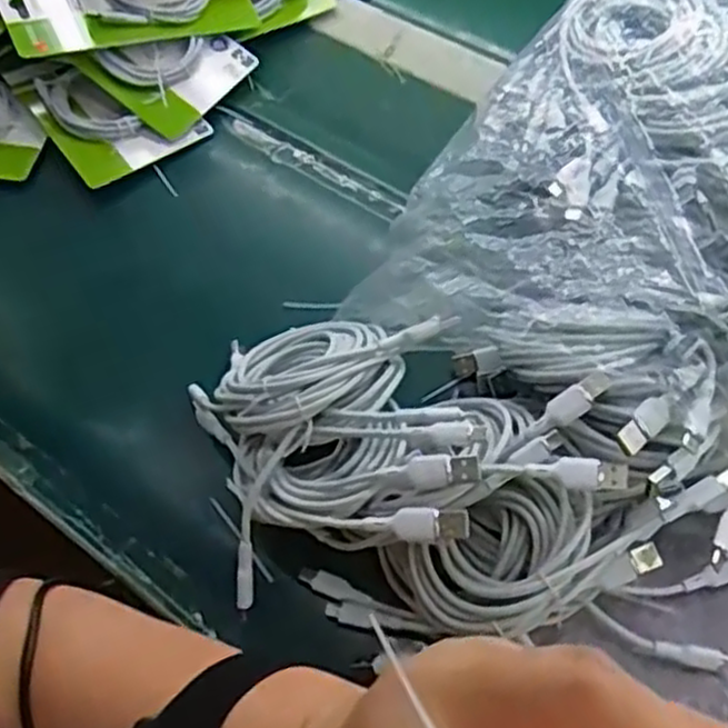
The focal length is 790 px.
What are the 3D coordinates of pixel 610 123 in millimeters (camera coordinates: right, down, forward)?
(138, -135, 430)

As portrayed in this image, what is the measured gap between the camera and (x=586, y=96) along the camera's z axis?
0.434 m

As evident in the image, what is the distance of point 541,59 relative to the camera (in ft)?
1.506

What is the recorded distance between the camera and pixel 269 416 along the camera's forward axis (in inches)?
15.54

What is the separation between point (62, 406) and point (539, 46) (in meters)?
0.390

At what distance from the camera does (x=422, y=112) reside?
0.596 m

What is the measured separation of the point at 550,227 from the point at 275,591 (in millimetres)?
236

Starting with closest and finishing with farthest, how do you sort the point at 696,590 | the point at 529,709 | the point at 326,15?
the point at 529,709
the point at 696,590
the point at 326,15

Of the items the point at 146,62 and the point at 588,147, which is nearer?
the point at 588,147

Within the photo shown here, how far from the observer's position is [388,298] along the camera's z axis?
439 millimetres

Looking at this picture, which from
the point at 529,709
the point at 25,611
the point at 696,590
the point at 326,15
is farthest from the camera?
the point at 326,15

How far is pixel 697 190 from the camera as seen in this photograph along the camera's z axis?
0.395 meters

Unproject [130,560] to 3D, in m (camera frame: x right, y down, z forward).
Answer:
(-0.125, 0.106, 0.437)

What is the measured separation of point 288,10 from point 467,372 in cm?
35.1

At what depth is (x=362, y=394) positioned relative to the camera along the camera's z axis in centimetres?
40.0

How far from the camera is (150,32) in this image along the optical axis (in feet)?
1.868

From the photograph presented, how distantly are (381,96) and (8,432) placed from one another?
360 millimetres

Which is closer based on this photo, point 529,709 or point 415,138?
point 529,709

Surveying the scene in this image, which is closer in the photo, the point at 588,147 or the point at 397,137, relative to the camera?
the point at 588,147

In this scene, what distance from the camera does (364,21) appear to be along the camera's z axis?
642 mm

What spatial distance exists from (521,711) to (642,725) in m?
0.026

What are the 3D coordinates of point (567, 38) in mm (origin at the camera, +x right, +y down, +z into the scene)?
(121, -193, 454)

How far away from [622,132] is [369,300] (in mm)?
171
